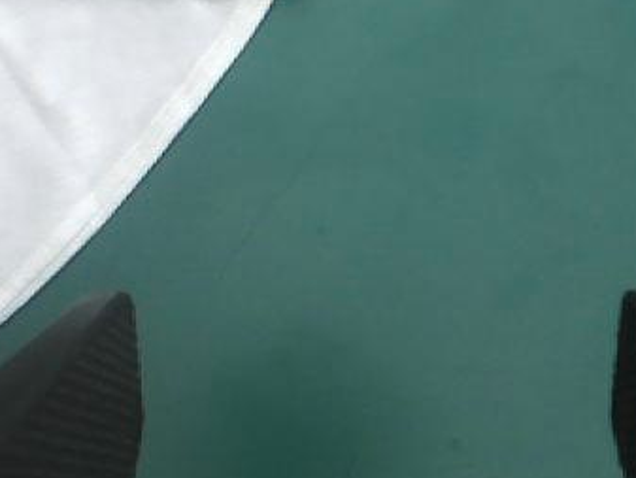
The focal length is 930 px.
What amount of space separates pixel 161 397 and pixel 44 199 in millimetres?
83

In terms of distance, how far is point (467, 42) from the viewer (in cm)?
37.0

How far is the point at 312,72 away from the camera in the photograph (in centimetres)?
36.5

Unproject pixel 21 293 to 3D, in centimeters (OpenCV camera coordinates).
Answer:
(-10.4, 1.8, 34.1)

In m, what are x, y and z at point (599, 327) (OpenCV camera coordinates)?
(0.106, 0.033, 0.354)

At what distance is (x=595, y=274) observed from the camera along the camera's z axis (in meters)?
0.357

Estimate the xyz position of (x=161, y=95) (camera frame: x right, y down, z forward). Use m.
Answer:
(-0.060, -0.055, 0.356)

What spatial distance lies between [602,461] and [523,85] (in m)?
0.143

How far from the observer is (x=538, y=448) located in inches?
13.62

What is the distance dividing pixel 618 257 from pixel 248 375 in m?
0.146

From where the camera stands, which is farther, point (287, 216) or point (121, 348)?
point (287, 216)

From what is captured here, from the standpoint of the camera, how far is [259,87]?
0.363 metres

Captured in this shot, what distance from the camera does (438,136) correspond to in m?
0.363

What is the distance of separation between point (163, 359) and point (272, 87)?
109 millimetres

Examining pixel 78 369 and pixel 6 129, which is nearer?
pixel 78 369

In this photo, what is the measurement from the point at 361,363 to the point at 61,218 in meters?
0.121

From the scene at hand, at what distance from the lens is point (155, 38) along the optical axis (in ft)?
1.176

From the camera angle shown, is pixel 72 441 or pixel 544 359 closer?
pixel 72 441

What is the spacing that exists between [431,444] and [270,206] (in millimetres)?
103

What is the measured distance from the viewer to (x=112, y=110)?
0.351 m

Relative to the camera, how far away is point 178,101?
14.04 inches
